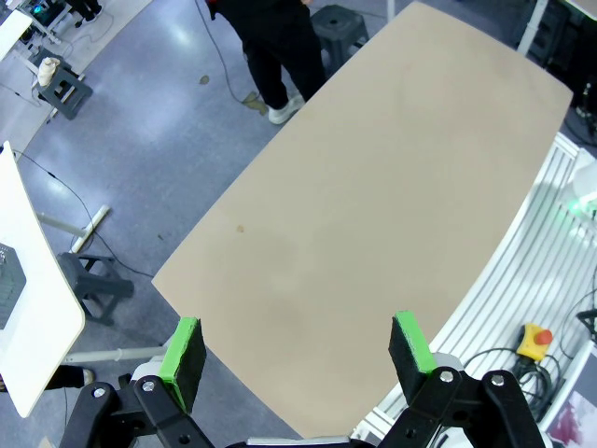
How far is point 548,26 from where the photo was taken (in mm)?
1563

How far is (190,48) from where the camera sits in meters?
2.278

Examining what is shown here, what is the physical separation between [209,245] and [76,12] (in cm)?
441.0

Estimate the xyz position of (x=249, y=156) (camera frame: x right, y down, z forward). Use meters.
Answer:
(-0.274, -0.417, 1.885)

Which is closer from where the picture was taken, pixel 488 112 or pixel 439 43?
pixel 488 112

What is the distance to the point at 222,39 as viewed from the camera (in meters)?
2.223

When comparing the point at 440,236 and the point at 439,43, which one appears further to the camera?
the point at 439,43

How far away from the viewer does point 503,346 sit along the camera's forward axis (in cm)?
72.7

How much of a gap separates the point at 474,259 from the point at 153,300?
1670 millimetres

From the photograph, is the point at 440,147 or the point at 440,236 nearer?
the point at 440,236

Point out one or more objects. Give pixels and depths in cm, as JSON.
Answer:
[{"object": "beige table", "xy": [374, 205], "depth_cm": 75.0}]

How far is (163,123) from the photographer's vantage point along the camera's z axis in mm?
2101

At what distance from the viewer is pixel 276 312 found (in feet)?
2.397

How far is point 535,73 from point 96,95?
302.9 centimetres

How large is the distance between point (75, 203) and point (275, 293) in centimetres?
211.5

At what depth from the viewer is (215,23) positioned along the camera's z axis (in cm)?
230.6

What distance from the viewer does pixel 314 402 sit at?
0.661 m

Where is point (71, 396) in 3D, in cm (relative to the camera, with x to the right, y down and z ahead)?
(-151.6, 111.6, 170.9)
